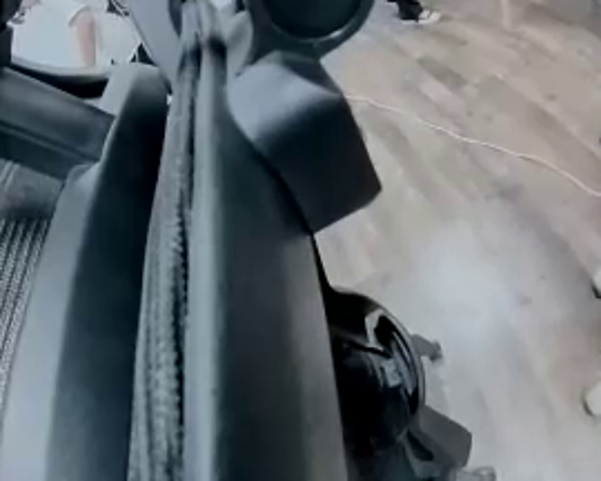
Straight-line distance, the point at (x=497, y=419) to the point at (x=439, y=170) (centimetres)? ~91.8 centimetres.
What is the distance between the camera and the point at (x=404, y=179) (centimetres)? ~137.0 centimetres.
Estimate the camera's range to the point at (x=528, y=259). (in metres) ~0.963 metres.
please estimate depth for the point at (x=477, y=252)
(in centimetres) ~105.8 centimetres.
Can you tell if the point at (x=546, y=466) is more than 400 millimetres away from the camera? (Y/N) Y.
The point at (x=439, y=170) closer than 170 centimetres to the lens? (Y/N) Y.
